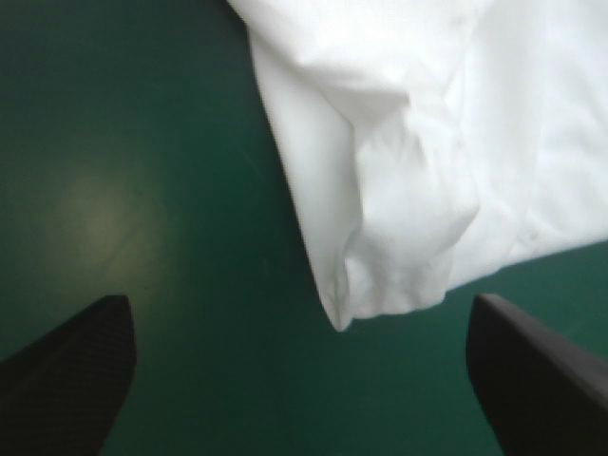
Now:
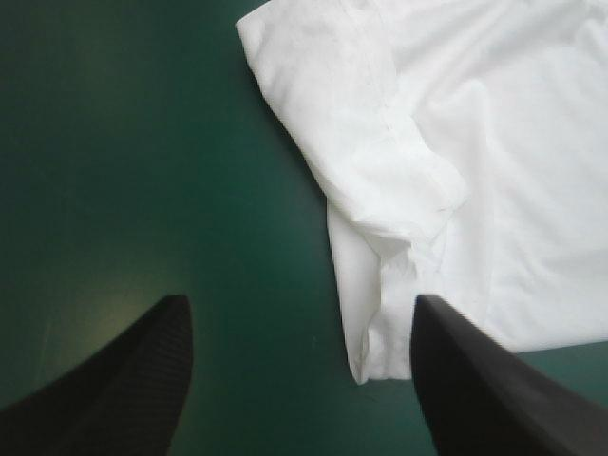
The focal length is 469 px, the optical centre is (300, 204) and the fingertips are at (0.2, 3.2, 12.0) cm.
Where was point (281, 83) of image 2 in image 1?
out of view
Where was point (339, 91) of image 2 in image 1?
out of view
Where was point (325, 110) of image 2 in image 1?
out of view
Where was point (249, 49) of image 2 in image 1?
out of view
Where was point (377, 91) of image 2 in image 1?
out of view
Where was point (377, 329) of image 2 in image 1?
[360, 257]
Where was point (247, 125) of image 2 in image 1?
out of view
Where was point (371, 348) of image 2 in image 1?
[352, 286]
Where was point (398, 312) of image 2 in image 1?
[394, 230]
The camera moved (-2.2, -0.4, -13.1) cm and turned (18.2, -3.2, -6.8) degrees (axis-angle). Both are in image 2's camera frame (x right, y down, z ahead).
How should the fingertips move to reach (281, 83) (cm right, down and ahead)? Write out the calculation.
Same point in image 1: out of view, so can't triangulate
Depth by eye ≈ 32.0 cm
Right of the camera = (x - centre x) · depth / focal length = (281 - 300) · 32.0 / 469 = -1.3 cm
Down from the camera = (y - centre y) · depth / focal length = (83 - 204) · 32.0 / 469 = -8.3 cm
From the fingertips = (right, down, depth) - fingertips = (-1.3, -8.3, 32.0) - (0.2, 3.2, 12.0) = (-1.5, -11.5, 20.0) cm
If I closed now, would that point be between the fingertips? no
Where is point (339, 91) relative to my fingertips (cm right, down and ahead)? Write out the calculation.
Same point in image 1: out of view, so can't triangulate
Depth by eye ≈ 31.7 cm
Right of the camera = (x - centre x) · depth / focal length = (339 - 300) · 31.7 / 469 = 2.6 cm
Down from the camera = (y - centre y) · depth / focal length = (91 - 204) · 31.7 / 469 = -7.6 cm
From the fingertips = (right, down, depth) - fingertips = (2.6, -7.6, 31.7) - (0.2, 3.2, 12.0) = (2.4, -10.8, 19.7) cm
If I closed now, would that point be between the fingertips? no
